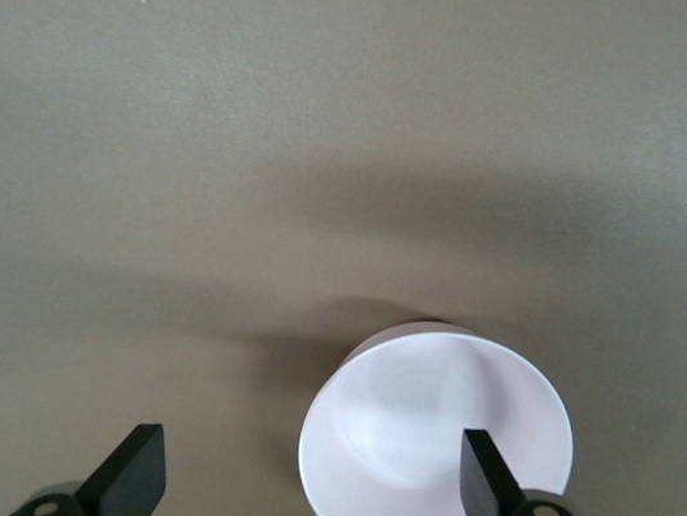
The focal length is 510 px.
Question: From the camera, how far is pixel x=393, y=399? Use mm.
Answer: 257

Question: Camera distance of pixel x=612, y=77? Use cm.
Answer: 22.2

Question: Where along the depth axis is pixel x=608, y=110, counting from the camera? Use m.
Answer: 0.225

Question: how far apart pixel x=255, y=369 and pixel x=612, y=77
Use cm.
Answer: 21.6

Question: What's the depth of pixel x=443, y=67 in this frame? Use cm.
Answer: 22.2

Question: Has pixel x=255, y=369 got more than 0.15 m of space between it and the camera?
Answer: Yes

